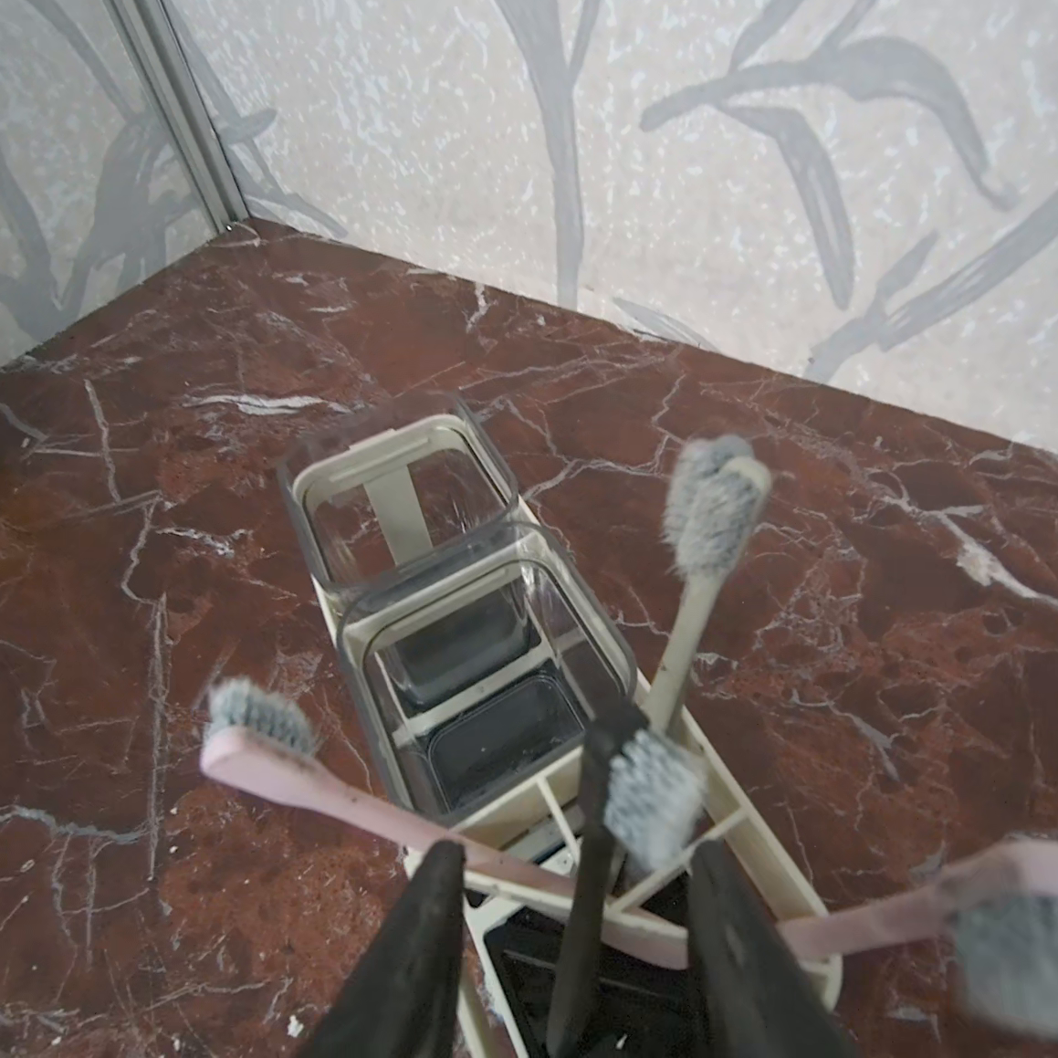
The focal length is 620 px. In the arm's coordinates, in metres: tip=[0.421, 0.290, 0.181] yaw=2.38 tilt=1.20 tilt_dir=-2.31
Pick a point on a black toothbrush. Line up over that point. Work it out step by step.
Black toothbrush: pixel (593, 900)
Going straight down, the gripper lands at: (576, 878)
Offset right in the image ≈ 0.003 m
Offset up in the image ≈ -0.003 m
Image right, in the arm's axes = (cos(yaw), sin(yaw)) = (cos(2.38), sin(2.38)) = (-0.724, 0.690)
Image up, in the arm's axes = (-sin(yaw), cos(yaw)) = (-0.690, -0.724)
Move = offset right * image right + offset up * image up = 0.003 * (-0.724, 0.690) + (-0.003) * (-0.690, -0.724) = (0.000, 0.004) m
Goal = tip + move = (0.421, 0.290) + (0.000, 0.004) = (0.421, 0.294) m
Length of the move = sqrt(0.000^2 + 0.004^2) = 0.004 m
Lined up already (within 0.02 m)? 0.004 < 0.02, so yes
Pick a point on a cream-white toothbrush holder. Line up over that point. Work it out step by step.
Cream-white toothbrush holder: pixel (379, 462)
Going straight down, the gripper lands at: (576, 878)
Offset right in the image ≈ -0.089 m
Offset up in the image ≈ 0.168 m
Image right, in the arm's axes = (cos(yaw), sin(yaw)) = (cos(2.38), sin(2.38)) = (-0.724, 0.690)
Image up, in the arm's axes = (-sin(yaw), cos(yaw)) = (-0.690, -0.724)
Move = offset right * image right + offset up * image up = -0.089 * (-0.724, 0.690) + 0.168 * (-0.690, -0.724) = (-0.051, -0.183) m
Goal = tip + move = (0.421, 0.290) + (-0.051, -0.183) = (0.370, 0.107) m
Length of the move = sqrt((-0.051)^2 + (-0.183)^2) = 0.190 m
Lined up already (within 0.02 m)? 0.190 >= 0.02, so no
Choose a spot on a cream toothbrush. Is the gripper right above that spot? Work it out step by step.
Cream toothbrush: pixel (698, 617)
Going straight down, the gripper lands at: (576, 878)
Offset right in the image ≈ 0.027 m
Offset up in the image ≈ 0.047 m
Image right, in the arm's axes = (cos(yaw), sin(yaw)) = (cos(2.38), sin(2.38)) = (-0.724, 0.690)
Image up, in the arm's axes = (-sin(yaw), cos(yaw)) = (-0.690, -0.724)
Move = offset right * image right + offset up * image up = 0.027 * (-0.724, 0.690) + 0.047 * (-0.690, -0.724) = (-0.052, -0.015) m
Goal = tip + move = (0.421, 0.290) + (-0.052, -0.015) = (0.369, 0.275) m
Length of the move = sqrt((-0.052)^2 + (-0.015)^2) = 0.054 m
Lined up (within 0.02 m)? 0.054 >= 0.02, so no
